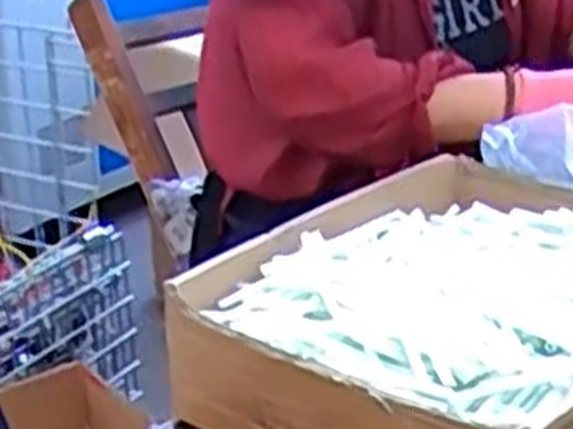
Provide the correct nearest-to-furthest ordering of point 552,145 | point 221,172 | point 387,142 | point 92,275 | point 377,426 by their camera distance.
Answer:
1. point 377,426
2. point 552,145
3. point 387,142
4. point 221,172
5. point 92,275

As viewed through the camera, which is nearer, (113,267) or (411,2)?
(411,2)

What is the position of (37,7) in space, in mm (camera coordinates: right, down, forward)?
(-463, -385, 2112)

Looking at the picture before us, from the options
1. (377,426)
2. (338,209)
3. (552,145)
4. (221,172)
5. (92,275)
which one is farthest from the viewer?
(92,275)

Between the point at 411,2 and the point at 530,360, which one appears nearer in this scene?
the point at 530,360

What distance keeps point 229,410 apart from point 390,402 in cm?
13.0

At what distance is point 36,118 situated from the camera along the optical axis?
149.4 centimetres

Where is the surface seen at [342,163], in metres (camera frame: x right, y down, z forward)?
(0.051, -0.047, 1.026)

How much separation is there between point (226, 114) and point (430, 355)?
0.594 meters

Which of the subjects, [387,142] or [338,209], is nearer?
[338,209]

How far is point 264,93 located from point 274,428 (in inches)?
19.13

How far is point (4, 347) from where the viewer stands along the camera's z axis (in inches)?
52.34

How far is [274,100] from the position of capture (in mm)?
1046

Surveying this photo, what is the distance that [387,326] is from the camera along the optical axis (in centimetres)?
60.5

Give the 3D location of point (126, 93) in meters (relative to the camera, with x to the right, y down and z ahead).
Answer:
(-0.182, -0.137, 1.286)

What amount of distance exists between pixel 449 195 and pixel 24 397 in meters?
0.606

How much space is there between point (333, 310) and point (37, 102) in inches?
37.14

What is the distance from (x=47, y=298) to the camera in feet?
4.488

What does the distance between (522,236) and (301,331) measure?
0.213m

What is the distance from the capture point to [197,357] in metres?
0.645

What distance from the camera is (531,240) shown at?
765mm

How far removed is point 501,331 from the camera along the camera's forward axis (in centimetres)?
61.4

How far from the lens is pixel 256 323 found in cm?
66.1
